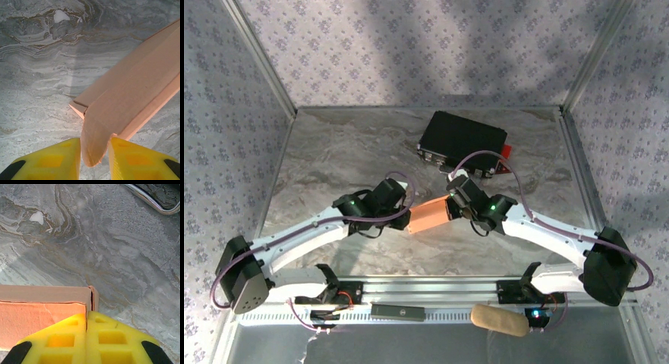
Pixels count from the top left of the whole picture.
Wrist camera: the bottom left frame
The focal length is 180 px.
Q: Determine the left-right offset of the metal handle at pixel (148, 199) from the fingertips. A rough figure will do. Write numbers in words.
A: eight centimetres to the right
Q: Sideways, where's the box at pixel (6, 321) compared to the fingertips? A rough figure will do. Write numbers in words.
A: five centimetres to the left
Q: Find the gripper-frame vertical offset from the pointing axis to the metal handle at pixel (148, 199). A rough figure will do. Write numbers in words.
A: four centimetres up
